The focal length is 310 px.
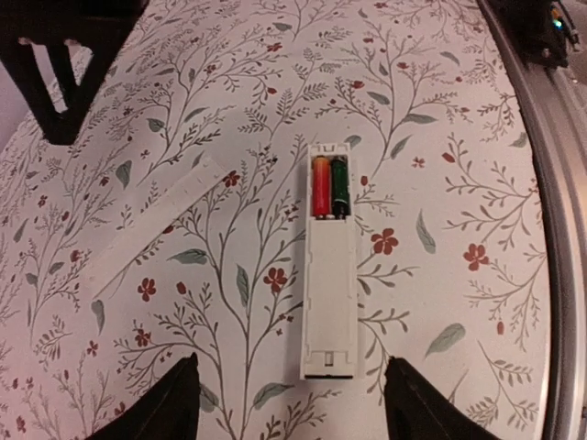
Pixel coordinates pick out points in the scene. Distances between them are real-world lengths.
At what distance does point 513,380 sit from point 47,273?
37.6 centimetres

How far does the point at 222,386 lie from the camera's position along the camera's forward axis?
16.8 centimetres

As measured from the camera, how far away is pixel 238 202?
0.742 ft

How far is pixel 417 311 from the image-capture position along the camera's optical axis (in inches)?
6.72

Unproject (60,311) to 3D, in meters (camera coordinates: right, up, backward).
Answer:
(-0.196, -0.081, -0.209)

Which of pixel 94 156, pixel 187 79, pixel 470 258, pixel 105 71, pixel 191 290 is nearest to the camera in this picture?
pixel 105 71

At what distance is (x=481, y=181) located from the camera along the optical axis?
20.1 cm

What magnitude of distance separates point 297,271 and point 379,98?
16.6 cm

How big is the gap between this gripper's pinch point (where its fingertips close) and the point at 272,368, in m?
0.086

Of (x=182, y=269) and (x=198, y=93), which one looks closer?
(x=182, y=269)

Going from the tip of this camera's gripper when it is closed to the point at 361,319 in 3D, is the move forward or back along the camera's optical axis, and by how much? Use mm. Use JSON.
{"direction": "forward", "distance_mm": 81}

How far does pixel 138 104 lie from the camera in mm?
311

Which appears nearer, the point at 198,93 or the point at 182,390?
the point at 182,390

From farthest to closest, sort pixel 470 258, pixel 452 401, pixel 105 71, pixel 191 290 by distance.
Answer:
1. pixel 191 290
2. pixel 470 258
3. pixel 452 401
4. pixel 105 71

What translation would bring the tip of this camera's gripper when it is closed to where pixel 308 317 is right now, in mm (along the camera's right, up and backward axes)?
(9, -1, -64)

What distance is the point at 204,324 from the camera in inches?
7.41

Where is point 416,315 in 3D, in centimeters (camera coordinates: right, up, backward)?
(7.4, -5.9, -16.9)

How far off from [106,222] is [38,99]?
0.487 feet

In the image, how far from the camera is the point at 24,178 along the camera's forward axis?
1.000ft

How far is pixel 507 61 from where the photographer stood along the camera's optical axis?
257 millimetres

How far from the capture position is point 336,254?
0.172 m

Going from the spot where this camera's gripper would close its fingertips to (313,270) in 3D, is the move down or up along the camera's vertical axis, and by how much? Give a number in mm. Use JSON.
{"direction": "up", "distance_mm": 22}

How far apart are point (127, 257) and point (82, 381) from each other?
0.108 metres

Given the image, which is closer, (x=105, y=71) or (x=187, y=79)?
(x=105, y=71)

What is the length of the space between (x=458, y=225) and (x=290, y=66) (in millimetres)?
219

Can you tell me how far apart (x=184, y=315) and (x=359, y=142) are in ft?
0.586

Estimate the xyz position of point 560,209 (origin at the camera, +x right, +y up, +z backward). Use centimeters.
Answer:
(20.6, 0.5, -17.8)
